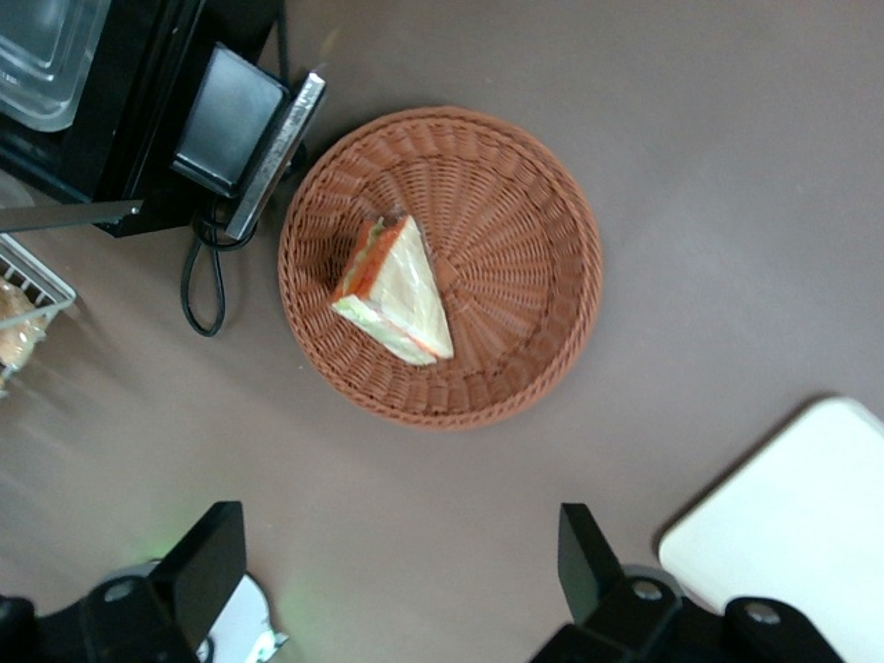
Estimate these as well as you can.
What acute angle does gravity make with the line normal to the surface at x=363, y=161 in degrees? roughly 60 degrees
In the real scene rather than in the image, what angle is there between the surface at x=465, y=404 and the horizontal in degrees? roughly 58 degrees
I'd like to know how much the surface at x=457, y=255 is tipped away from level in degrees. roughly 2 degrees
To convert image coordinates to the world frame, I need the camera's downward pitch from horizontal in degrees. roughly 73 degrees
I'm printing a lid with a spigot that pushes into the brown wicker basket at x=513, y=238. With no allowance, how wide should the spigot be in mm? roughly 274 millimetres
